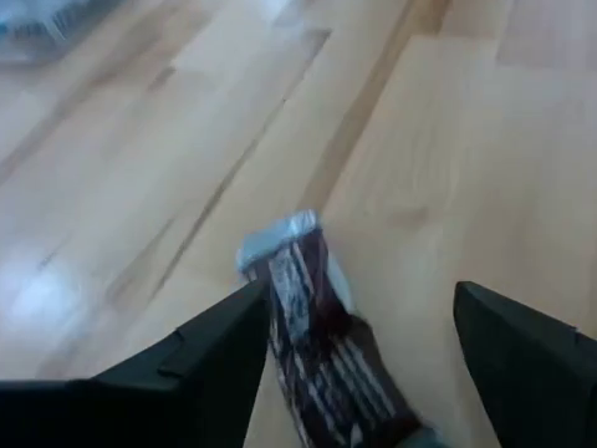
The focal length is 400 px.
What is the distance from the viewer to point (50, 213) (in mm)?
182

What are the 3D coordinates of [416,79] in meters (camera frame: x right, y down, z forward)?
(0.054, -0.066, 0.180)

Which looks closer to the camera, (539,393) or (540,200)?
(539,393)

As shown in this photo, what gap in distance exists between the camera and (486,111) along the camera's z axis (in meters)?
0.158

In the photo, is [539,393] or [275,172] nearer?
[539,393]

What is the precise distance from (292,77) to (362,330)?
13.9 centimetres

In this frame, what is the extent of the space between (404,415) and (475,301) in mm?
32

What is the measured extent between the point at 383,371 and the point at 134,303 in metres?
0.089

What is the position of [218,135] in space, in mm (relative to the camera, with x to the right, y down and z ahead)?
(-37, -41, 189)

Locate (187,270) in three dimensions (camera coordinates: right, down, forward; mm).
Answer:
(-39, 17, 147)

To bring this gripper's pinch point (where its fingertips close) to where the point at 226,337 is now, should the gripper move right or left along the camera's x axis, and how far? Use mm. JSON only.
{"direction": "left", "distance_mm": 31}

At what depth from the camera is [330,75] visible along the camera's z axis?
0.644 ft

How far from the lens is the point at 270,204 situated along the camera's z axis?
0.156 meters

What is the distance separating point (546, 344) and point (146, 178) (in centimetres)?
16.4

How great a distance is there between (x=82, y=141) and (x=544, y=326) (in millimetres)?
216

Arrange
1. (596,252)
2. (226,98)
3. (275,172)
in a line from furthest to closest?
(226,98), (275,172), (596,252)

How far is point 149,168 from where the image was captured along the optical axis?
0.185 meters

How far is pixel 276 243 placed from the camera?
0.438 ft

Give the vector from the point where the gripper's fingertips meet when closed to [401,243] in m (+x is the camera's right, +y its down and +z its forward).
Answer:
(0.016, -0.014, 0.024)

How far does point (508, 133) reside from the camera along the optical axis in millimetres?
149

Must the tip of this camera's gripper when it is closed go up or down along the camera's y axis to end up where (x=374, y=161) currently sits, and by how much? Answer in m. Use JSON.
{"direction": "up", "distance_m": 0.045}

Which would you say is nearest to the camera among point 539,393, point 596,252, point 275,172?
point 539,393

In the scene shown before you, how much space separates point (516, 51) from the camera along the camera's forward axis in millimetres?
175

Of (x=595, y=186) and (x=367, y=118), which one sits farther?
(x=367, y=118)

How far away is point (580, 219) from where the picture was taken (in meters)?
0.121

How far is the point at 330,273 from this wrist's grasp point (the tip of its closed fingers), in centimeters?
1.6

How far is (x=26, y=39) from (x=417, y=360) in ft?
0.993
